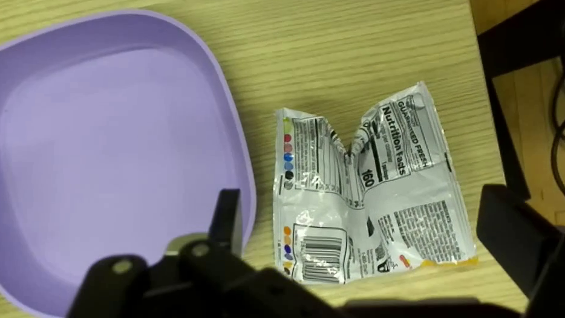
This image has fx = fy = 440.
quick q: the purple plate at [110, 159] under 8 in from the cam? no
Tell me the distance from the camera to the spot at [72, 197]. about 11.9 in
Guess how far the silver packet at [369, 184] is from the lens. about 10.6 in
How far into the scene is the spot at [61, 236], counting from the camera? about 12.0 in
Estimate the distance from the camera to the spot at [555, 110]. about 40.1 in
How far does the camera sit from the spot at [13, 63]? about 11.2 in
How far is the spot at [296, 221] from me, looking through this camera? about 11.0 in
